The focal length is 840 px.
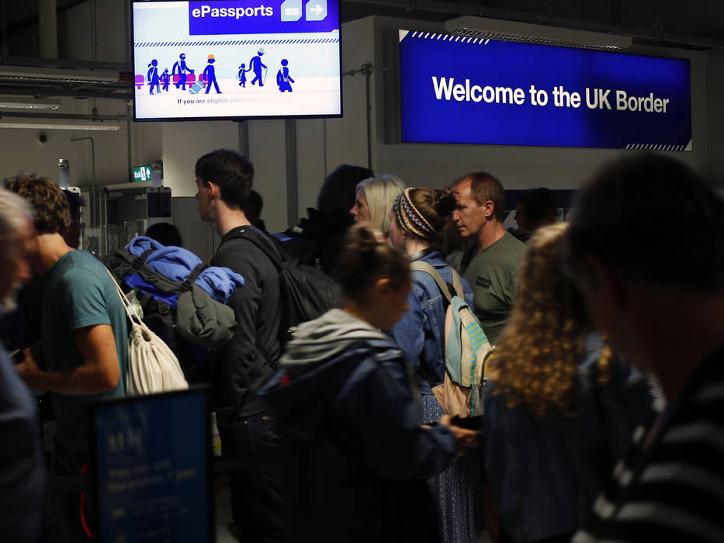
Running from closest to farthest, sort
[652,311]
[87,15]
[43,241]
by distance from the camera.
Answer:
[652,311] → [43,241] → [87,15]

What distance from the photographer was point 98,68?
1325 centimetres

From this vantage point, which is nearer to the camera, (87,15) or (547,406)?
(547,406)

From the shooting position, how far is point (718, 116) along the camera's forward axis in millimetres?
11754

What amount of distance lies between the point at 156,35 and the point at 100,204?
1324cm

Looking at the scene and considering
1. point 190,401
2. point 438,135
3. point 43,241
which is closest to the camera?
point 190,401

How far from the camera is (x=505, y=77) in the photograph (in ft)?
29.3

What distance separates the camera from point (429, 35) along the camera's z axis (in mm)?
8590

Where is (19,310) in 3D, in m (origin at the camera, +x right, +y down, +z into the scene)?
(-1.26, 0.14, 3.12)

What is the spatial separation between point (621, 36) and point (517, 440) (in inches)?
290

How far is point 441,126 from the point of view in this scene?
8604 mm

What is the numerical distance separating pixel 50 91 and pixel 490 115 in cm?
975

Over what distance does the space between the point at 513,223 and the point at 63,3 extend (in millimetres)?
12693

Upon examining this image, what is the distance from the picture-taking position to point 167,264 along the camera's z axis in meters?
3.23

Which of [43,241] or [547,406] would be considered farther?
[43,241]

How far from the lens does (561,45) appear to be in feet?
30.4

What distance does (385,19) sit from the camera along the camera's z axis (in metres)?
8.63

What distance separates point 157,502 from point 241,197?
5.91ft

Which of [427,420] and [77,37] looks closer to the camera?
[427,420]

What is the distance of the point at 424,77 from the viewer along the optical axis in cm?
853

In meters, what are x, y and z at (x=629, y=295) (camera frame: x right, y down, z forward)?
(0.27, 0.02, 0.84)

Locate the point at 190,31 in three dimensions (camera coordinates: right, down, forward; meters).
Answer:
(-1.20, -1.69, 5.89)

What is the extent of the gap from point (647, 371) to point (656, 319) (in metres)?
0.08
